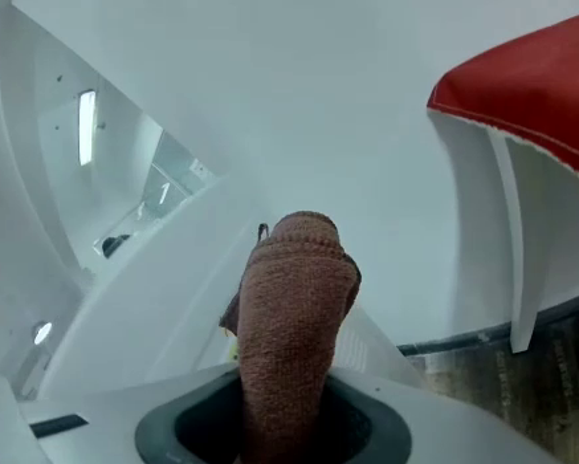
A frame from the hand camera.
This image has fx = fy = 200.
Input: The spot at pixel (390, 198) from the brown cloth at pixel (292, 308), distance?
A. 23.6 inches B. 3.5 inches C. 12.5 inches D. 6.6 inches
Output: C
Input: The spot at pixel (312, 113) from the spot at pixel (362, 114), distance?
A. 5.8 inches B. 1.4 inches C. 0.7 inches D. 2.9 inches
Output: D
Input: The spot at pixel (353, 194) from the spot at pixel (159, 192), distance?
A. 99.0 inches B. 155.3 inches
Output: B
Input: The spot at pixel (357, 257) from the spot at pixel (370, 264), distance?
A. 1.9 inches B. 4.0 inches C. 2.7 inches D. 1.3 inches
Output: D
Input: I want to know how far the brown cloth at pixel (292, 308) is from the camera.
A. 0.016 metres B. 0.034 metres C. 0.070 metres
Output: C
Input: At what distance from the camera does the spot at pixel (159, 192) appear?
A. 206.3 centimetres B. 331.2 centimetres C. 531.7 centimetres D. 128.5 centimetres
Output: B
